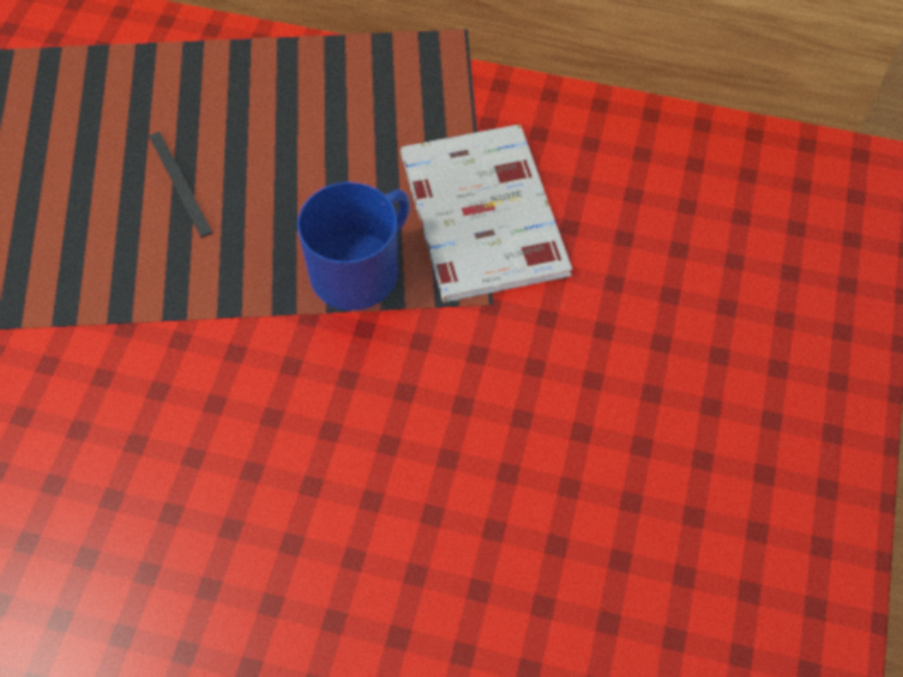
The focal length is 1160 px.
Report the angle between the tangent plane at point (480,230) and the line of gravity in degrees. Approximately 90°.
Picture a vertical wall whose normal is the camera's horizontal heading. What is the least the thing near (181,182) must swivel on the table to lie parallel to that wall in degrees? Approximately 62°.
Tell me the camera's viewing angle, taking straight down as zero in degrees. Approximately 30°.
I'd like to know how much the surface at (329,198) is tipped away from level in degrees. Approximately 89°.
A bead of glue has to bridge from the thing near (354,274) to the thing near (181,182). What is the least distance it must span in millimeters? Approximately 99 millimeters.
